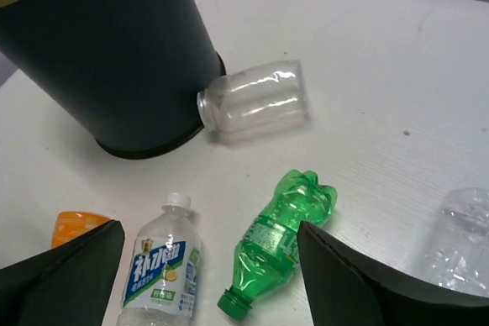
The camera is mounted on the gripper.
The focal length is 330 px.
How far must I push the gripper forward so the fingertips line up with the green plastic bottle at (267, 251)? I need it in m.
0.069 metres
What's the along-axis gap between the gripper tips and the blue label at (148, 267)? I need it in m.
0.066 metres
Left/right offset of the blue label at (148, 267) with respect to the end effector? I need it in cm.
left 6.8 centimetres
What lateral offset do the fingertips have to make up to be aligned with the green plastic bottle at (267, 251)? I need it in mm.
right 46 millimetres
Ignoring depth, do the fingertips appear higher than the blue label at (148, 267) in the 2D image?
yes
